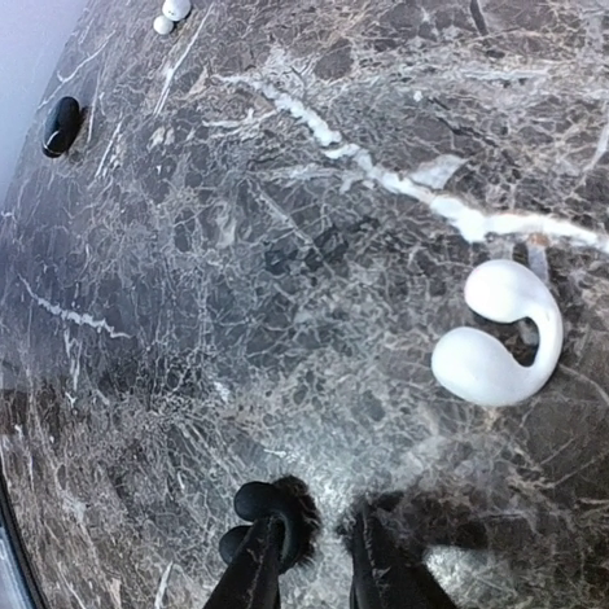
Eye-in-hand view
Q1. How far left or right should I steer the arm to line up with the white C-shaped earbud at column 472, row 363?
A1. 28 millimetres right.

